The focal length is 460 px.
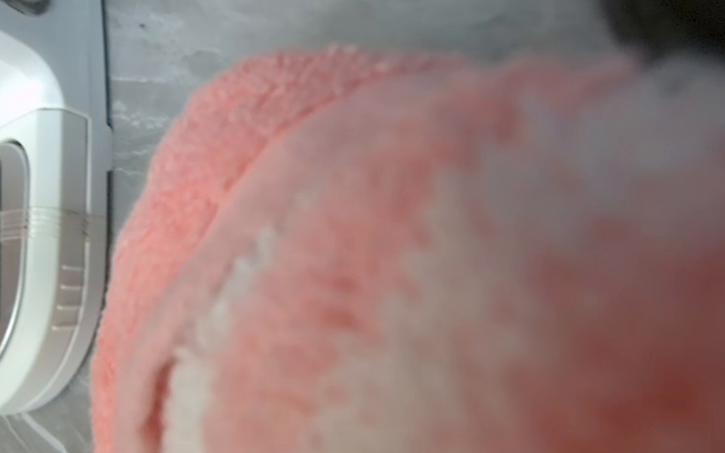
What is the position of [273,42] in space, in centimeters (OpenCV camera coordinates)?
(-2.5, -4.9, 12.8)

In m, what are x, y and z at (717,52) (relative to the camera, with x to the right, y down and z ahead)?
(0.052, -0.025, 0.089)

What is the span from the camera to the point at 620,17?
100 millimetres

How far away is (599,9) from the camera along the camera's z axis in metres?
0.11

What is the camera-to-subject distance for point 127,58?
0.14 m

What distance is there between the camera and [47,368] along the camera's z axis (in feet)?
0.40

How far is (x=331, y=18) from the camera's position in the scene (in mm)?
124

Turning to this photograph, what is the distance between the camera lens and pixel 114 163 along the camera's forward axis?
0.14 meters

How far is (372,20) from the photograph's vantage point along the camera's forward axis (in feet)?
0.40

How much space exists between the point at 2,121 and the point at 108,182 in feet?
0.13

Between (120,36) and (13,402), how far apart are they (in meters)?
0.12

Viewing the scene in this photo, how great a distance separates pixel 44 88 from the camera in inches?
4.90

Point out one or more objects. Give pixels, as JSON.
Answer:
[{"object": "cloth", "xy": [513, 348]}]

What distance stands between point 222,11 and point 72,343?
0.11 metres
